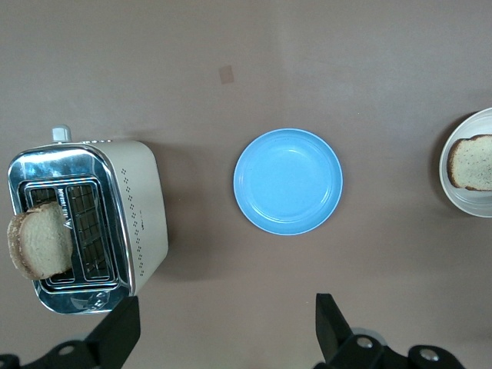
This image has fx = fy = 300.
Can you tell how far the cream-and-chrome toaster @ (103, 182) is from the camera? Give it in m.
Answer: 0.395 meters.
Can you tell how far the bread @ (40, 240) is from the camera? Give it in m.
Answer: 0.391 meters.
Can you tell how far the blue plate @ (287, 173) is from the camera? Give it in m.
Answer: 0.554 meters.
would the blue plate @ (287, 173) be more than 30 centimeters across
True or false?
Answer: False.
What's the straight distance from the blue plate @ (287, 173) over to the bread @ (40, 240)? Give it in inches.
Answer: Just about 15.6 inches.
